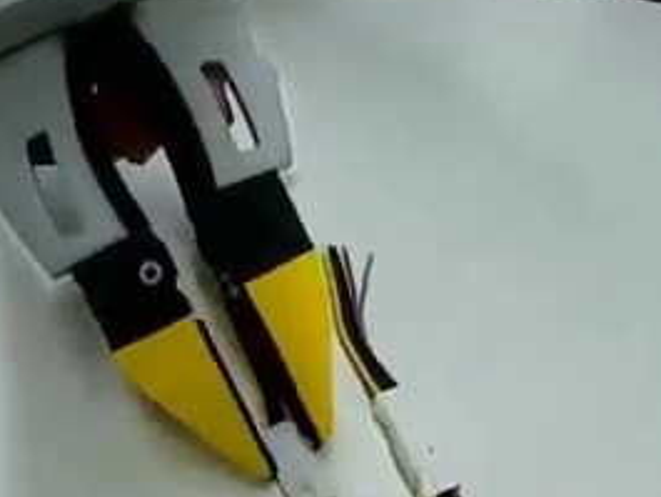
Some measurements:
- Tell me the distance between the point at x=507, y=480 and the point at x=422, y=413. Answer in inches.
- Approx. 1.3 inches.
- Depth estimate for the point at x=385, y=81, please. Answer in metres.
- Approx. 0.314 metres.
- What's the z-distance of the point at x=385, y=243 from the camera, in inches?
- Approx. 7.9 inches.
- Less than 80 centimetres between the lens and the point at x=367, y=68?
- Yes.
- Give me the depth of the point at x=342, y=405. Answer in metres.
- Approx. 0.148 metres.
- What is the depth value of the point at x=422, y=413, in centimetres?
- Approx. 14.6 centimetres.
